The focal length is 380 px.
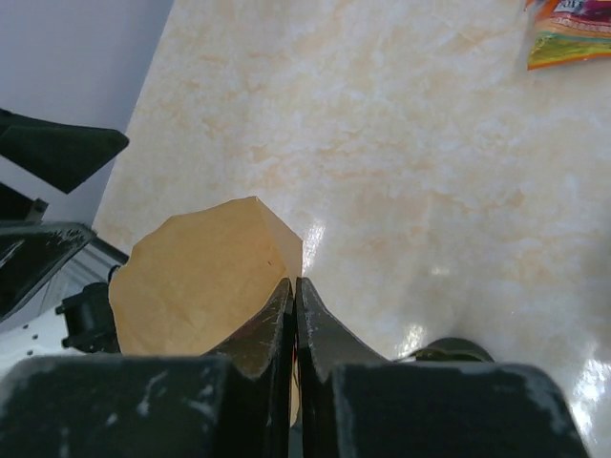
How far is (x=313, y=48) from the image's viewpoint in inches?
21.71

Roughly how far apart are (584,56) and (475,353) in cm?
31.9

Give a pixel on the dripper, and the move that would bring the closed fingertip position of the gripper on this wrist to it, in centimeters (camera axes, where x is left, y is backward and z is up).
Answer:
[453,348], offset (-15.6, -23.3, -10.0)

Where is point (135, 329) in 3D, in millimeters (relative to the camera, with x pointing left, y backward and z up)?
(77, -168, -44)

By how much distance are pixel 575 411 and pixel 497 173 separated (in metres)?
0.251

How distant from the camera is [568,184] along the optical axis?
1.263 ft

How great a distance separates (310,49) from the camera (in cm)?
55.4

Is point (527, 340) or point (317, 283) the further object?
point (317, 283)

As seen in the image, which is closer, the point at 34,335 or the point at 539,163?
the point at 539,163

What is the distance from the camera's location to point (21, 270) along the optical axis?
0.209 metres

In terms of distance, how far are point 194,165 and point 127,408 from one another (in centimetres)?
63.0

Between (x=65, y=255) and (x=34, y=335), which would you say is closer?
(x=65, y=255)

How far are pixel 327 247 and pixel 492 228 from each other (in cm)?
19.7

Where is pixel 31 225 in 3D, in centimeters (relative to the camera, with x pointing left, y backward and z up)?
(14.5, -19.5, 0.3)

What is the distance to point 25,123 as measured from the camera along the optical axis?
0.253 m

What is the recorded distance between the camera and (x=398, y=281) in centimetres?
44.9

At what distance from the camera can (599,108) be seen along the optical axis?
382mm

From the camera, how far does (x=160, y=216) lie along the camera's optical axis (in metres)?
0.643
